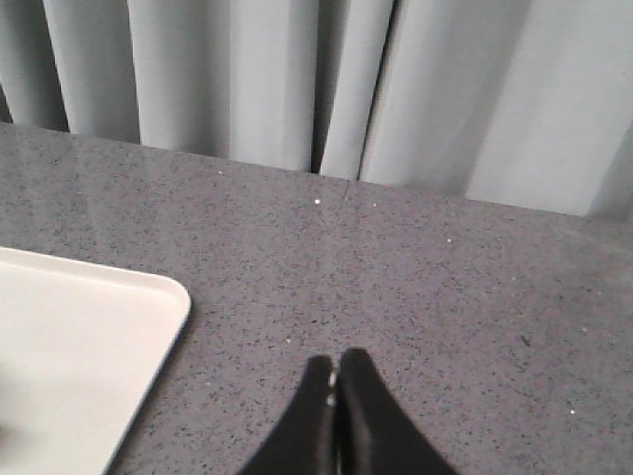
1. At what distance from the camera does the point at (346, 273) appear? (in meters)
The depth is 0.502 meters.
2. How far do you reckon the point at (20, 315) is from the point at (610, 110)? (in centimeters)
I'd say 52.2 centimeters.
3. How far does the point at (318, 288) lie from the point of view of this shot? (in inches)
Maybe 19.1 inches.
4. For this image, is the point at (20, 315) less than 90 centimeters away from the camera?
Yes
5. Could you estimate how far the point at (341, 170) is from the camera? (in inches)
I'd say 24.4 inches.
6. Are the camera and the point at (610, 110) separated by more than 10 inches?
Yes
